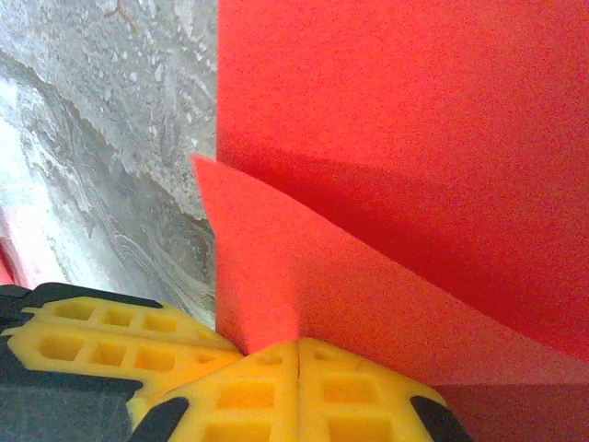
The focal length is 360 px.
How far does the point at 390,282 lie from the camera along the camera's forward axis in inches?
2.78

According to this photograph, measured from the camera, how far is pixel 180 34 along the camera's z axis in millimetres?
94

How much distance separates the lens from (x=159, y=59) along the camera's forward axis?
104 millimetres

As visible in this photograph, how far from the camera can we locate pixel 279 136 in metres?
0.08

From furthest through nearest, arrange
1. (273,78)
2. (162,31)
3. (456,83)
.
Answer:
(162,31), (273,78), (456,83)

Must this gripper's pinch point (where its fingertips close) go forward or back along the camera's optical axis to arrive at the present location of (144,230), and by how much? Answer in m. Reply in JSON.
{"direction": "forward", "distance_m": 0.047}

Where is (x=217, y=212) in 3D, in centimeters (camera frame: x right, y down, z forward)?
(-2.2, -0.3, 10.3)

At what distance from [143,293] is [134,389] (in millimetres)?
79

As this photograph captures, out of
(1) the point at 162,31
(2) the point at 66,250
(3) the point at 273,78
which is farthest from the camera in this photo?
(2) the point at 66,250

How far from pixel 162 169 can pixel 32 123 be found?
0.456 ft

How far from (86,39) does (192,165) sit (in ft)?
0.24

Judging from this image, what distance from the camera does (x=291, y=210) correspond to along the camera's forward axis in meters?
0.08

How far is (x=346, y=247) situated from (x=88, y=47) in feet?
0.41

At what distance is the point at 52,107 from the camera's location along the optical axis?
173mm

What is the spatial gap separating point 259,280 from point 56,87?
0.14 metres

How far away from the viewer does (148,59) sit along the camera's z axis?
0.11m

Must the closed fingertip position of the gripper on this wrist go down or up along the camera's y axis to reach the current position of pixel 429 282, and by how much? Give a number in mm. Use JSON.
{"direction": "up", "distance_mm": 24}

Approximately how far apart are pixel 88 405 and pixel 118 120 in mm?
95

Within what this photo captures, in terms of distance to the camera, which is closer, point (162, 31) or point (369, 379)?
point (369, 379)

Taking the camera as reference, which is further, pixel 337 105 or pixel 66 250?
pixel 66 250

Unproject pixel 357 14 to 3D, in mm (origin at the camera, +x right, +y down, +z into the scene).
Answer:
(11, -36, 62)

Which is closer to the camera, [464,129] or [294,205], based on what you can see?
[464,129]

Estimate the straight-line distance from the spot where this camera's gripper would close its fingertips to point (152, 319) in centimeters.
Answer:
5.4

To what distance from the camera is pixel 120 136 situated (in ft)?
0.44

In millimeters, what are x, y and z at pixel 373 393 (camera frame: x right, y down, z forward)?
(15, 33, 68)

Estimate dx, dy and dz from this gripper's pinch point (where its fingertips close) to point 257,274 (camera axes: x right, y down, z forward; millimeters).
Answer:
(-11, -21, 4)

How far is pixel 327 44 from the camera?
0.07 meters
